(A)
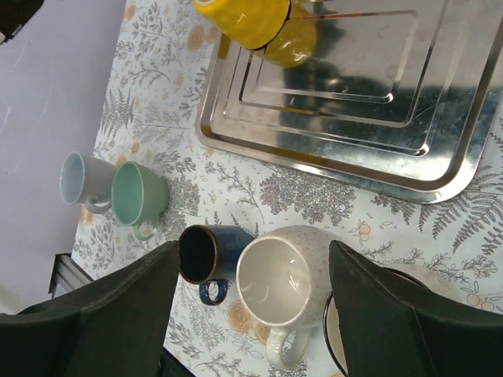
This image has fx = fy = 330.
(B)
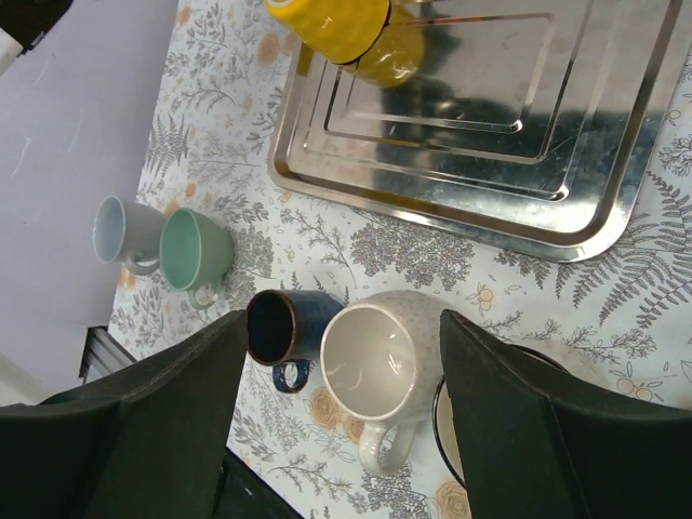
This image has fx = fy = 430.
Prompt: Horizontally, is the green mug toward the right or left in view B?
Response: Left

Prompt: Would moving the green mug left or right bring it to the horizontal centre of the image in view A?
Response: Right

